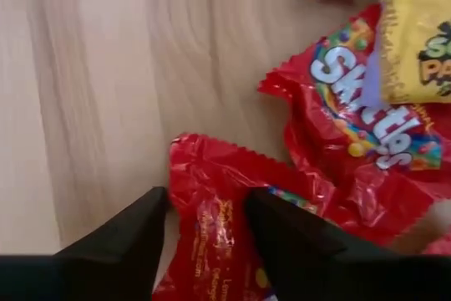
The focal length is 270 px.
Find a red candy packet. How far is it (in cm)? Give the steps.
Location: (379, 150)
Endpoints: (309, 46), (427, 209)
Span in pixels = sqrt((427 - 309)^2 + (209 - 46)^2) = 201 px
Actual span ≈ 6.0 cm
Depth = focal length * actual span / span in pixels = 270 * 6.0 / 201 = 8.1 cm
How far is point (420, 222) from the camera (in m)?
0.091
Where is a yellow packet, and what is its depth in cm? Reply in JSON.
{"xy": [416, 22], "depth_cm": 7.4}
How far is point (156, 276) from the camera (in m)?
0.092
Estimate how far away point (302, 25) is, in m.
0.089
